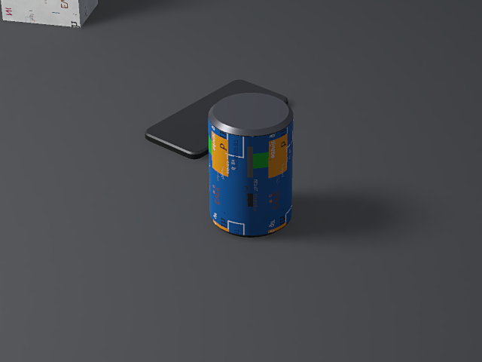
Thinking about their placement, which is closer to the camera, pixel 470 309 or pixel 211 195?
pixel 470 309

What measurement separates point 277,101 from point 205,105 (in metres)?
0.22

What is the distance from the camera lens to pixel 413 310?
1145mm

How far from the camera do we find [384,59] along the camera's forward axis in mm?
1531

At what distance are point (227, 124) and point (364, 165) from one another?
0.669ft

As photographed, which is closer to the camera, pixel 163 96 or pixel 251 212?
pixel 251 212

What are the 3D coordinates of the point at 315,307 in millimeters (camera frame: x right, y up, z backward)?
(61, -104, -1150)

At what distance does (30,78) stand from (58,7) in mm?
132

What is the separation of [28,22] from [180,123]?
1.027 ft

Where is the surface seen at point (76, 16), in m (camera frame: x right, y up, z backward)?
(-0.188, 0.188, -1.596)

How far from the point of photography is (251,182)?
1.20 meters

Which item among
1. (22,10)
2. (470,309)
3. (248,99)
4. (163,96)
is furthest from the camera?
(22,10)

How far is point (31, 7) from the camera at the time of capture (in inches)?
63.13

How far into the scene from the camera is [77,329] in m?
1.12

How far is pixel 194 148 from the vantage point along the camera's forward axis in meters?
1.35

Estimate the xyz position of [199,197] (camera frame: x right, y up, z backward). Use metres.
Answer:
(-0.039, -0.016, -1.293)

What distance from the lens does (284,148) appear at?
120.0cm

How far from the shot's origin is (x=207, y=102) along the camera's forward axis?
1.43m

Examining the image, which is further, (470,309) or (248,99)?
(248,99)

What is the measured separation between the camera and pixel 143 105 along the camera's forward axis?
4.743ft

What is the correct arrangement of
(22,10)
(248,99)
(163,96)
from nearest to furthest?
(248,99) < (163,96) < (22,10)

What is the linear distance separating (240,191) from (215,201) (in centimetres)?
3.6

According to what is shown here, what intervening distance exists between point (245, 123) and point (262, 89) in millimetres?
273
